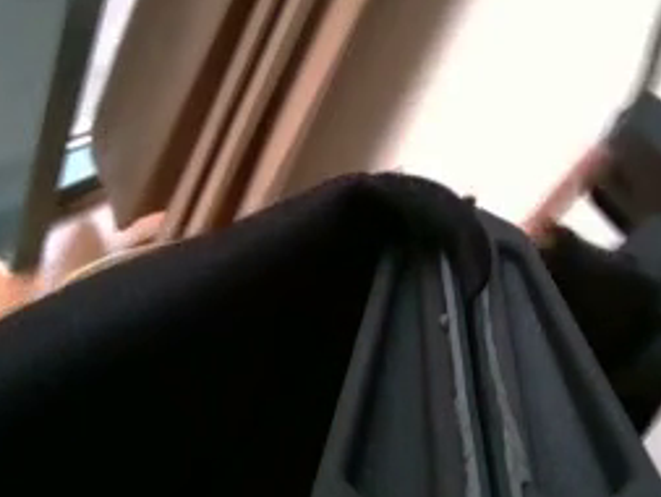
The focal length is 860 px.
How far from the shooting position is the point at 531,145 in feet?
4.247

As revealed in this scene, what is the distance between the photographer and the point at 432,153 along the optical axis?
1385 mm

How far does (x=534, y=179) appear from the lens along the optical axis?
1.301 metres

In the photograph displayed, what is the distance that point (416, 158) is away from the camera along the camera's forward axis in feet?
4.587

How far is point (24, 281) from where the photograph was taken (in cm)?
147.6

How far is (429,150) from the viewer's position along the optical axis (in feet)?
4.553
